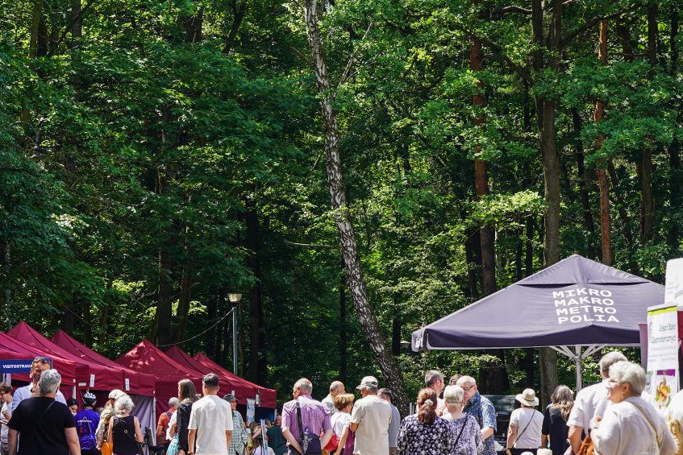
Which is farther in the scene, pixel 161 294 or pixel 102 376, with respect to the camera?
pixel 161 294

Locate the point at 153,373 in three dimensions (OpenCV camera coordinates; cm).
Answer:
(-429, 334, 3829)

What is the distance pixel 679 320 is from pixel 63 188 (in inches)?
977

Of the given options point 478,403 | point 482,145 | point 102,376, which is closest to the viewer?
point 478,403

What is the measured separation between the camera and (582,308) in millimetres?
20468

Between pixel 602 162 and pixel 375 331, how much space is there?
690 centimetres

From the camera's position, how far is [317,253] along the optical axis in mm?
58981

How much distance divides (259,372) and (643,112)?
860 inches

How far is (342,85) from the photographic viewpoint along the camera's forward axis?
43145 millimetres

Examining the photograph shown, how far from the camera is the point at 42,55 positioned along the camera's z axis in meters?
45.7

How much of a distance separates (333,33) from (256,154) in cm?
569

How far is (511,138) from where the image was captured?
141ft

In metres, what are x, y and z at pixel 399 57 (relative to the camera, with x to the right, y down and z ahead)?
(1.41, -4.21, 42.47)

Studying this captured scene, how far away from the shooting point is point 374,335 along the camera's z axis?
139 ft

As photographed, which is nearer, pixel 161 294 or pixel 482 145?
pixel 482 145

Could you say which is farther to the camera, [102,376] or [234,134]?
[234,134]

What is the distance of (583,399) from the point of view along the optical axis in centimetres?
1585

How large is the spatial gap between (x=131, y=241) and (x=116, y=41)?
5634 millimetres

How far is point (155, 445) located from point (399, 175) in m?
14.4

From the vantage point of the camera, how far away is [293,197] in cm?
4875

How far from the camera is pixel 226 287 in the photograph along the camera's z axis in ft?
167

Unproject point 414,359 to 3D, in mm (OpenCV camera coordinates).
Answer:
(2585, 4733, 60555)

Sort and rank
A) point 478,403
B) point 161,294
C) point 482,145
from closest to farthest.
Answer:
point 478,403
point 482,145
point 161,294
